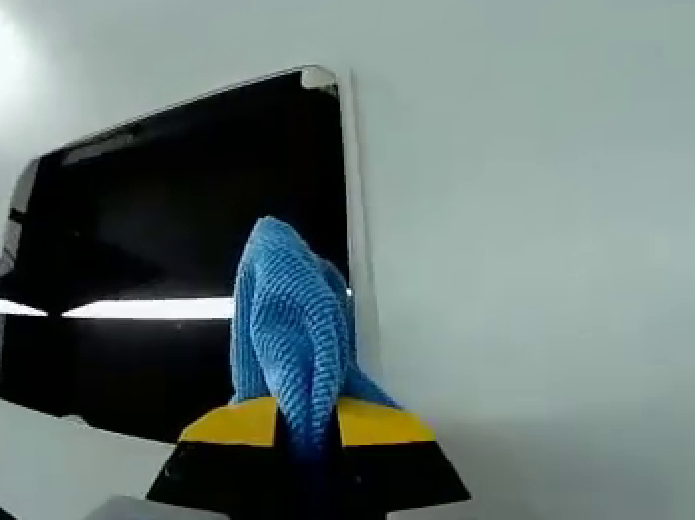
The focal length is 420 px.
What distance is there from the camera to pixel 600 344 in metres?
0.12

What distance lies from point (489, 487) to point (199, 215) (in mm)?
151

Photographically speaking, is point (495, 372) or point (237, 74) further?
point (237, 74)

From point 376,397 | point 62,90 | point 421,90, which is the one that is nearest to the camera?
point 376,397

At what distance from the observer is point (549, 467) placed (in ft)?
0.37

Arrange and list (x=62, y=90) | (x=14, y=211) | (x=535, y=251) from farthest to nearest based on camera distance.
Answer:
1. (x=62, y=90)
2. (x=14, y=211)
3. (x=535, y=251)

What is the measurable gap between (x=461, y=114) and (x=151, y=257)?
0.464 feet

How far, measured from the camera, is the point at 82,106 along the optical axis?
22.2cm

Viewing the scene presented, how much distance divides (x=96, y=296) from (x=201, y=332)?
6.5 cm

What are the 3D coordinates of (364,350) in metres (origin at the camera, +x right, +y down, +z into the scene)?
(0.006, 0.030, 0.135)

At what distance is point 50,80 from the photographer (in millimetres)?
253

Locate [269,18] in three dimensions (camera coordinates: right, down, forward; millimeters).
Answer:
(-39, -129, 195)

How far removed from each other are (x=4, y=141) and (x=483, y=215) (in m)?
0.35

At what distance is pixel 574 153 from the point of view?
137 mm

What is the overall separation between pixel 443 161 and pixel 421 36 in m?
0.07

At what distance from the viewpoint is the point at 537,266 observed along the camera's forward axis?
0.13 m

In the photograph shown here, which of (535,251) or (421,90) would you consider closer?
(535,251)

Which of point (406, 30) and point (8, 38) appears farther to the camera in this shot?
point (8, 38)

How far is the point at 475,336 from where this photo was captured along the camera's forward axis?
0.431 feet

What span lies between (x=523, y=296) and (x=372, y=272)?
5.2 cm

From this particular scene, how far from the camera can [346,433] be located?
88mm

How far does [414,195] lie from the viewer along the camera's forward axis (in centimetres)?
14.8

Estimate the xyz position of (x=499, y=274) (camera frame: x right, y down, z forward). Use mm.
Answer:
(51, 6, 134)
